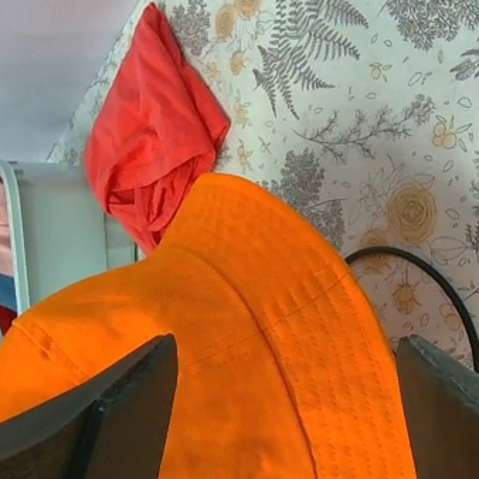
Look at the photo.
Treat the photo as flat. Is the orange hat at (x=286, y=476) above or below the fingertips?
below
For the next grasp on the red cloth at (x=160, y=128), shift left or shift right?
left
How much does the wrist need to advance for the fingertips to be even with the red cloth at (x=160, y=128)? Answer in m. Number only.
0.345
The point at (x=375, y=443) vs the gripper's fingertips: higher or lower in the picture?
lower
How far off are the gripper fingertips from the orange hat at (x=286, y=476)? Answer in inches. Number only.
4.3
